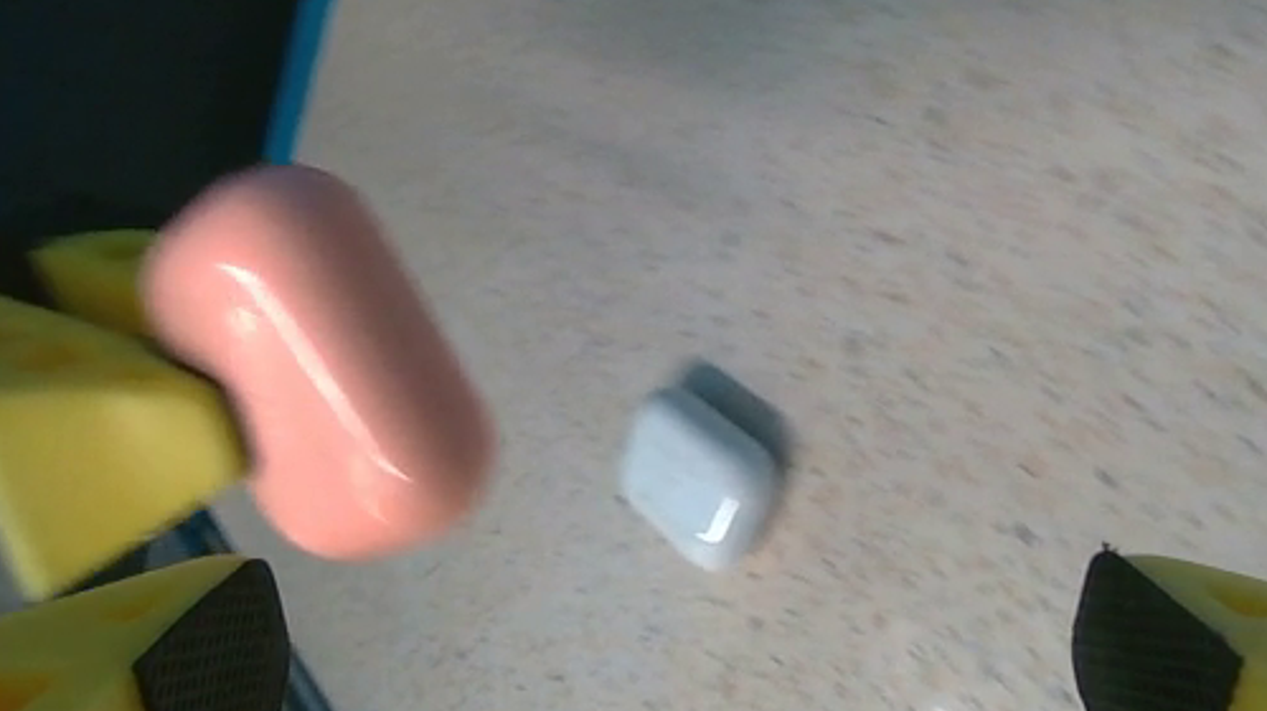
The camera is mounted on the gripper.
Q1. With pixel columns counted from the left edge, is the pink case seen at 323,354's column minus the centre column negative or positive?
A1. negative

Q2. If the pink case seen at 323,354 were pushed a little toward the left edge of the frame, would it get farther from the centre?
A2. yes

